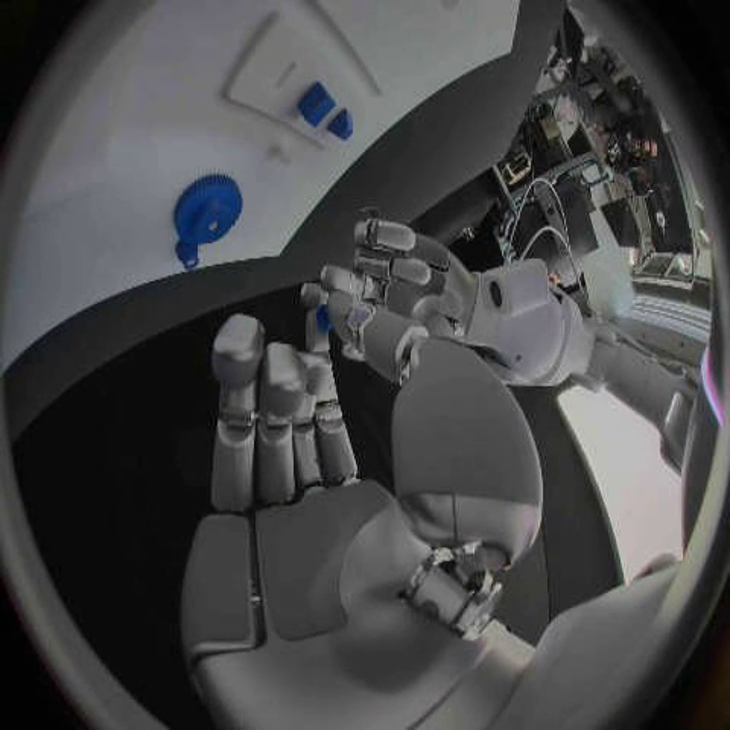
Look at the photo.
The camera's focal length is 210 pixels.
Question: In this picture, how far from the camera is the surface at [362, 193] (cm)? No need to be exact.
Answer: 30 cm or so.

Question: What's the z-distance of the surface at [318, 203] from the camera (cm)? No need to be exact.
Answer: Its depth is about 25 cm.

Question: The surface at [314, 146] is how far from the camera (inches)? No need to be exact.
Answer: Maybe 6 in.

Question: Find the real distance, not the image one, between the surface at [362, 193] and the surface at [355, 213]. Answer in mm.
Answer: I'd say 56 mm.

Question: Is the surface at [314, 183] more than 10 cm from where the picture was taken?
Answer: yes

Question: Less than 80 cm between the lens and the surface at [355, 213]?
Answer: yes

